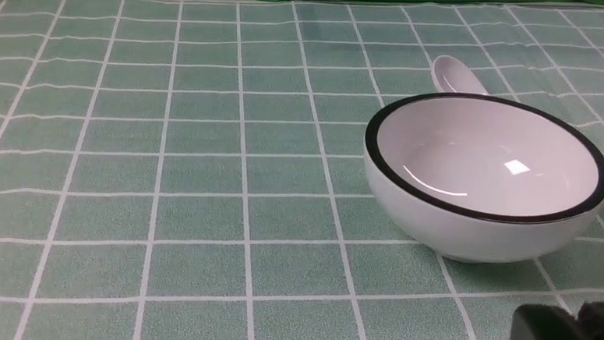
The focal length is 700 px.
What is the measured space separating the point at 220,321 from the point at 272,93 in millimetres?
210

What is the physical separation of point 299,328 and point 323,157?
137 millimetres

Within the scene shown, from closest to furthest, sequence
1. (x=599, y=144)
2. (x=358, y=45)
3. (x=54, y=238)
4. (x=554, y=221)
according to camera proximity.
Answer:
1. (x=554, y=221)
2. (x=54, y=238)
3. (x=599, y=144)
4. (x=358, y=45)

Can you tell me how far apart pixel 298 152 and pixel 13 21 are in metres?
0.265

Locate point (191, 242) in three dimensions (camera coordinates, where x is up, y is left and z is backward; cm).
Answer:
(-3.6, 5.4, -34.3)

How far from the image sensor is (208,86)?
1.564 feet

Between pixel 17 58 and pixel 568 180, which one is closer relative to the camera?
pixel 568 180

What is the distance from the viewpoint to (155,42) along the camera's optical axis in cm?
52.4

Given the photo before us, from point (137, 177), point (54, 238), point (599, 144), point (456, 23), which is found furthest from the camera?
point (456, 23)

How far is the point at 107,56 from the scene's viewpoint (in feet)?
1.637

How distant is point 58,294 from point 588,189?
0.241m

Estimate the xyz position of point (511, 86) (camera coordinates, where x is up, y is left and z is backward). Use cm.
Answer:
(6.0, -15.0, -50.7)

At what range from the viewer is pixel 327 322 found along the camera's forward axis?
1.004 feet

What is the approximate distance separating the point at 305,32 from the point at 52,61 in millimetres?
192

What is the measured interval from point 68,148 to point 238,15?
0.227 m

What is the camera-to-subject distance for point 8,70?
0.470m

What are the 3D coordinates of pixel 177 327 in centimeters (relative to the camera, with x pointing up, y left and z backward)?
(-6.7, 5.3, -29.7)

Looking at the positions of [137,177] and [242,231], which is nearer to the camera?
[242,231]

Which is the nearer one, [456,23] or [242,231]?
[242,231]

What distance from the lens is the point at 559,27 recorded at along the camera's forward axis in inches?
23.58

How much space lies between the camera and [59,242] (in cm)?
33.6

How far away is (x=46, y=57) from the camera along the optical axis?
0.491 metres

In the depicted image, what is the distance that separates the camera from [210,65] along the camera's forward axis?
0.501 m
